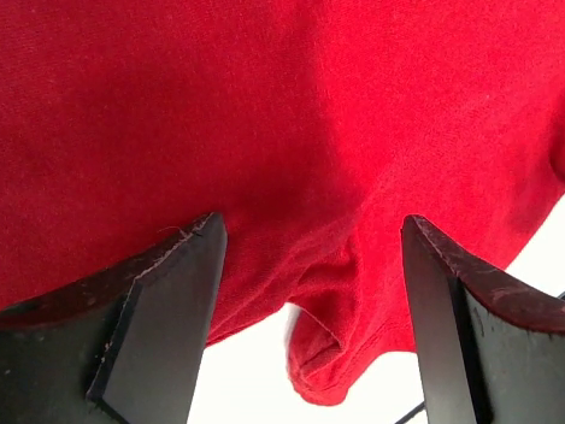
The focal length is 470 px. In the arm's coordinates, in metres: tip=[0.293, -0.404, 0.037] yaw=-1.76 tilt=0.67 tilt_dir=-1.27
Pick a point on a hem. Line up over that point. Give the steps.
Hem: at (327, 354)
Where the gripper would land: (289, 203)
Error right in the image: about 0.010 m
Error up in the image: about -0.083 m
Image right, in the arm's axes = (cos(yaw), sin(yaw)) = (cos(-1.76), sin(-1.76)) = (-0.188, -0.982)
Image up, in the arm's axes = (-sin(yaw), cos(yaw)) = (0.982, -0.188)
Move = error right * image right + error up * image up = 0.010 * (-0.188, -0.982) + (-0.083) * (0.982, -0.188) = (-0.083, 0.006) m
Goal = tip + move = (0.293, -0.404) + (-0.083, 0.006) = (0.210, -0.398) m
Distance to move = sqrt((-0.083)^2 + 0.006^2) = 0.083 m
Lined up to begin with (within 0.02 m)? 0.083 >= 0.02, so no
